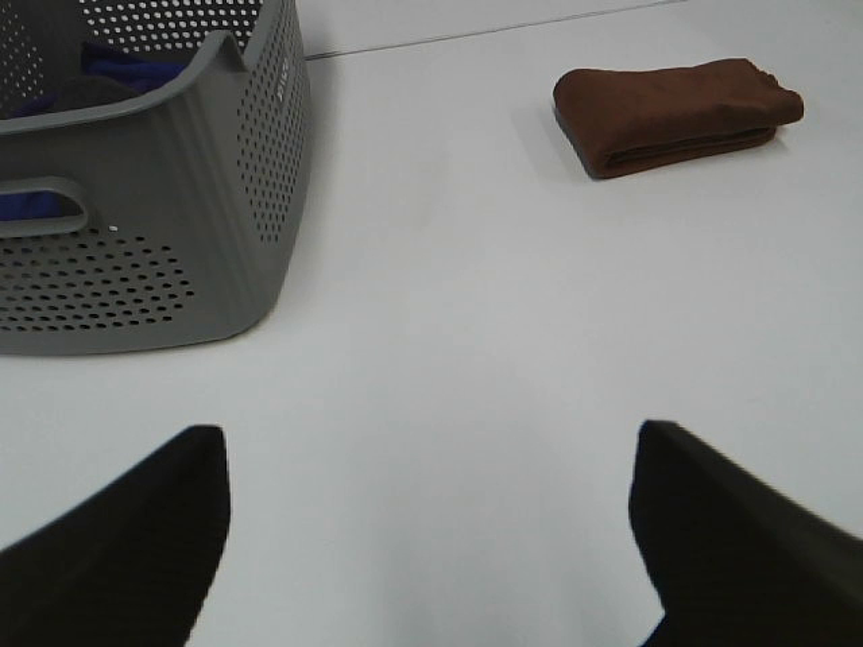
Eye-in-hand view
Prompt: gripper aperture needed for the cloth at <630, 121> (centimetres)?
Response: 8.0 centimetres.

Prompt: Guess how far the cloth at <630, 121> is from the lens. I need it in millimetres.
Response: 516 millimetres.

